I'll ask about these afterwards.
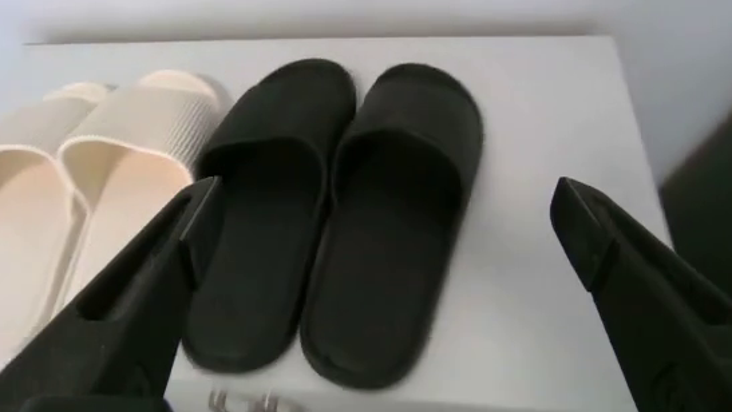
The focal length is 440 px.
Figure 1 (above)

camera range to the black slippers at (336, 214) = 30.5 cm
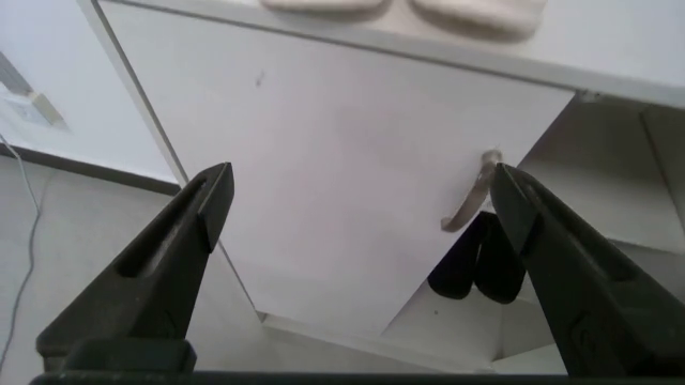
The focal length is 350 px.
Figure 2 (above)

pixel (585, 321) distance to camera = 7.7 cm
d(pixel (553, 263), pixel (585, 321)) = 1.7 cm
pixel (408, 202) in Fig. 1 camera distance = 30.2 cm
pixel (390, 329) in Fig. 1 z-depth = 27.2 cm
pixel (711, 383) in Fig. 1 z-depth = 6.9 cm
